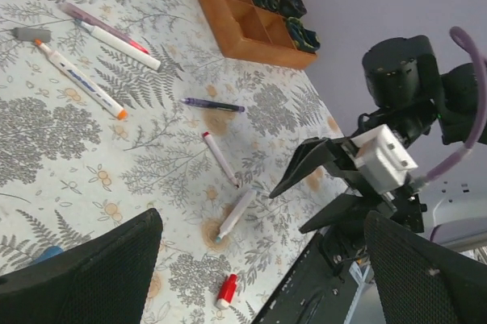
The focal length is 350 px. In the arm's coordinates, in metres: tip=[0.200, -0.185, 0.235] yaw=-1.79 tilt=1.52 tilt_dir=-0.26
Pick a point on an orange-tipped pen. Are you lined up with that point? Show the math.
Orange-tipped pen: at (81, 80)
Where the gripper would land, going straight down: (75, 312)
Error right in the image ≈ -0.071 m
Error up in the image ≈ 0.221 m
Image right, in the arm's axes = (cos(yaw), sin(yaw)) = (cos(-1.79), sin(-1.79)) = (-0.217, -0.976)
Image up, in the arm's axes = (-sin(yaw), cos(yaw)) = (0.976, -0.217)
Move = error right · image right + error up · image up = -0.071 · (-0.217, -0.976) + 0.221 · (0.976, -0.217) = (0.231, 0.021) m
Target = tip + move = (0.200, -0.185) + (0.231, 0.021) = (0.431, -0.164) m
Distance to move = √(0.231² + 0.021²) = 0.232 m
Lined up (within 0.02 m)? 0.232 ≥ 0.02, so no
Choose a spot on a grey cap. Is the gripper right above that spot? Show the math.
Grey cap: at (30, 33)
Where the gripper would land, going straight down: (75, 312)
Error right in the image ≈ -0.129 m
Error up in the image ≈ 0.242 m
Image right, in the arm's axes = (cos(yaw), sin(yaw)) = (cos(-1.79), sin(-1.79)) = (-0.217, -0.976)
Image up, in the arm's axes = (-sin(yaw), cos(yaw)) = (0.976, -0.217)
Move = error right · image right + error up · image up = -0.129 · (-0.217, -0.976) + 0.242 · (0.976, -0.217) = (0.264, 0.073) m
Target = tip + move = (0.200, -0.185) + (0.264, 0.073) = (0.464, -0.112) m
Distance to move = √(0.264² + 0.073²) = 0.274 m
Lined up (within 0.02 m)? 0.274 ≥ 0.02, so no
